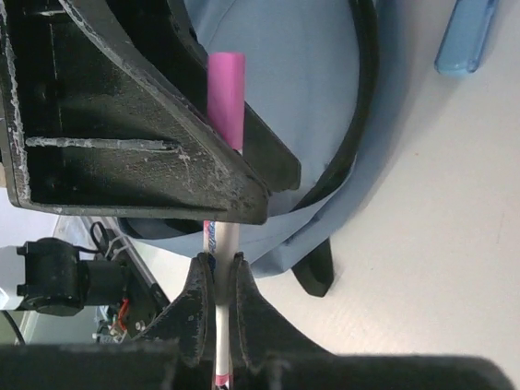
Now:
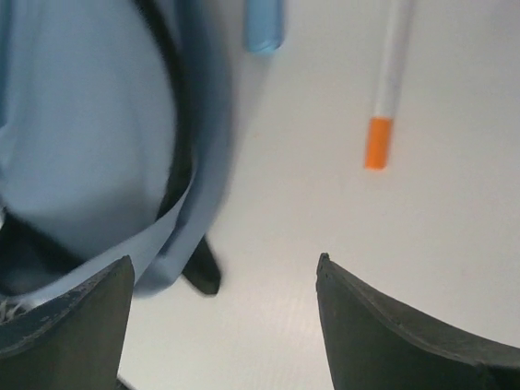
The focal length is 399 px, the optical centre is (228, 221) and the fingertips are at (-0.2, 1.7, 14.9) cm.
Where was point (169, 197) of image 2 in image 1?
[316, 191]
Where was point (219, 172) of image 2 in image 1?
[366, 180]
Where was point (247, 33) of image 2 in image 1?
[441, 51]
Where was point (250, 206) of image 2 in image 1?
[387, 222]
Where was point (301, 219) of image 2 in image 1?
[440, 252]
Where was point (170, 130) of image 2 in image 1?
[342, 127]
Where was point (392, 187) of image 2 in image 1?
out of view
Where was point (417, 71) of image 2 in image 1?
out of view
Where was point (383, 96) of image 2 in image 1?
out of view
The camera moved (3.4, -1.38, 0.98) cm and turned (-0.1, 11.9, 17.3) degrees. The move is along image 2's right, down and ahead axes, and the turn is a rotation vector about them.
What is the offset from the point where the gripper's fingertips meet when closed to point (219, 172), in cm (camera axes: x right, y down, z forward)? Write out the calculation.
In image 1: (366, 180)
Lens distortion: small
Corrected for the turn = (366, 180) rotated by (0.1, -11.9, -17.3) degrees = (262, 156)
Disparity in x = 262 - 219 = 43 px
Pixels from centre = 262 - 228 = 34 px
Depth = (focal length × move right - pixels from centre × move ahead) / disparity = (399 × 3.4 - 34 × 0.98) / 43 = (1356.6 - 33.32) / 43 = 1323.28 / 43 = 30.8 cm
Right of the camera = (x - centre x) × depth / focal length = (219 - 228) × 30.8 / 399 = -0.7 cm
Down from the camera = (y - centre y) × depth / focal length = (172 - 221) × 30.8 / 399 = -3.8 cm
Offset = (right, down, depth) - fingertips = (-0.7, -3.8, 30.8) - (-0.2, 1.7, 14.9) = (-0.5, -5.5, 15.9) cm
Is that point where the fingertips would close? no
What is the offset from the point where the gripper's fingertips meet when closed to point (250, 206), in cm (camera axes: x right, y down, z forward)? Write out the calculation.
In image 1: (387, 222)
Lens distortion: small
Corrected for the turn = (387, 222) rotated by (0.1, -11.9, -17.3) degrees = (292, 189)
Disparity in x = 292 - 250 = 42 px
Pixels from centre = 292 - 228 = 64 px
Depth = (focal length × move right - pixels from centre × move ahead) / disparity = (399 × 3.4 - 64 × 0.98) / 42 = (1356.6 - 62.72) / 42 = 1293.88 / 42 = 30.8 cm
Right of the camera = (x - centre x) × depth / focal length = (250 - 228) × 30.8 / 399 = 1.7 cm
Down from the camera = (y - centre y) × depth / focal length = (206 - 221) × 30.8 / 399 = -1.2 cm
Offset = (right, down, depth) - fingertips = (1.7, -1.2, 30.8) - (-0.2, 1.7, 14.9) = (1.9, -2.9, 15.9) cm
Is that point where the fingertips would close? no
